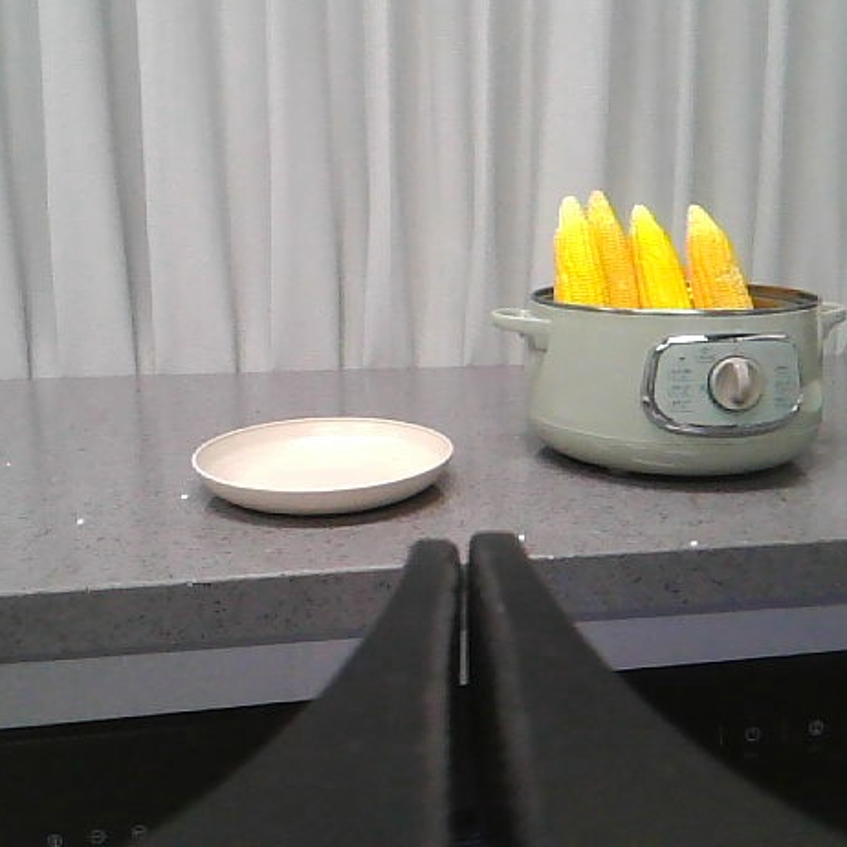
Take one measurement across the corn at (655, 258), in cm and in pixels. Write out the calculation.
Actual size ~ 4.0 cm
Edge pixels: (635, 264), (677, 253)
Size in pixels = sqrt((677 - 635)**2 + (264 - 253)**2) = 43 px
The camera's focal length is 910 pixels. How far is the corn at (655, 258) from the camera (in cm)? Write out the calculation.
Depth = focal length * actual size / size in pixels = 910 * 4.0 / 43 = 84.7 cm
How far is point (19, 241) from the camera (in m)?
1.10
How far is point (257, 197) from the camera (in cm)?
112.2
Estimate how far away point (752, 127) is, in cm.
119.5
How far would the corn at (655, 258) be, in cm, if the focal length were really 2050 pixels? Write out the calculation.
Depth = focal length * actual size / size in pixels = 2050 * 4.0 / 43 = 190.7 cm
